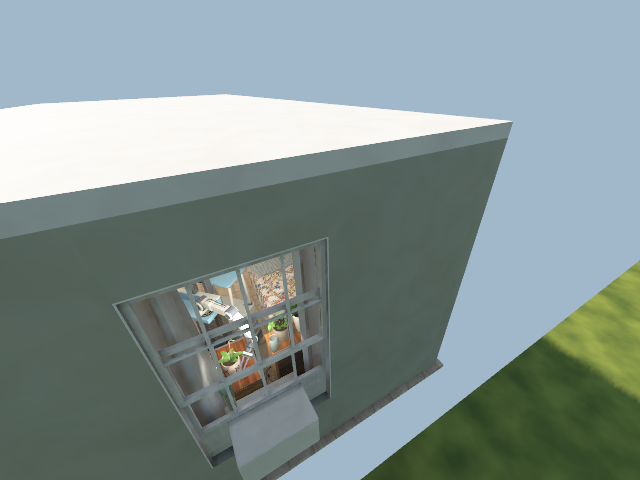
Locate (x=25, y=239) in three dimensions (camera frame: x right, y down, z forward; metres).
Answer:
(-0.875, -0.001, 0.778)

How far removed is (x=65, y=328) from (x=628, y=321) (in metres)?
7.819

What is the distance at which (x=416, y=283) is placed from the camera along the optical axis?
2002 mm

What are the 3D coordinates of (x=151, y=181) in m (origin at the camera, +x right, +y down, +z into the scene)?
(-0.559, -0.194, 0.867)

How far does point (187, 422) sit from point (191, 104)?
4.530 meters

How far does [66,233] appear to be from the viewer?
2.686 ft

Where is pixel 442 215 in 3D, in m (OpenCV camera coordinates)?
(0.828, -0.166, 1.769)

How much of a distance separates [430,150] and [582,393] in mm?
4829

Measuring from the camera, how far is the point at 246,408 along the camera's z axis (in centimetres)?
175.6

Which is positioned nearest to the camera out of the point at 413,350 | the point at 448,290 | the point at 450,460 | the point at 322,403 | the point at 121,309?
the point at 121,309

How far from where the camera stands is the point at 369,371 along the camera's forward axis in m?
2.279

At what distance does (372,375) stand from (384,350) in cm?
29.9

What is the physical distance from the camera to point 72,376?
3.375ft

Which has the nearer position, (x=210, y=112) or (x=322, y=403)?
(x=322, y=403)

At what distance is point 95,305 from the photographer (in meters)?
0.954

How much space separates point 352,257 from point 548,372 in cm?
468.1

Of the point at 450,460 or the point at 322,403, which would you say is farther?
the point at 450,460

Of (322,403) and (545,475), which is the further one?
(545,475)

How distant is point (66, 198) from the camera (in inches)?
30.77

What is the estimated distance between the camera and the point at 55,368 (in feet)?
3.228

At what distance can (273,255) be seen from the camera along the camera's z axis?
1266mm

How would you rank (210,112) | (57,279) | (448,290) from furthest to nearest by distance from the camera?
1. (210,112)
2. (448,290)
3. (57,279)

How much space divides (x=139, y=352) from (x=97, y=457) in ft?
2.152
